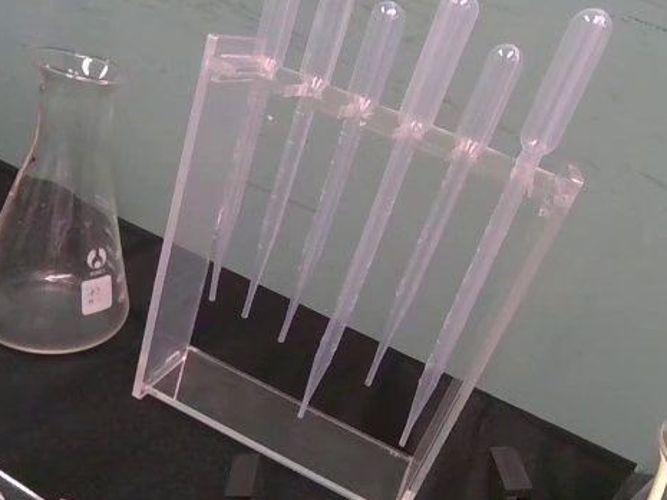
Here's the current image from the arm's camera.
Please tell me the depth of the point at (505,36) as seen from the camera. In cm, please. About 56.7 cm.
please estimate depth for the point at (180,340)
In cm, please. The point at (180,340) sits about 31.7 cm away.
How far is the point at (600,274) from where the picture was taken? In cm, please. The point at (600,274) sits about 59.3 cm away.
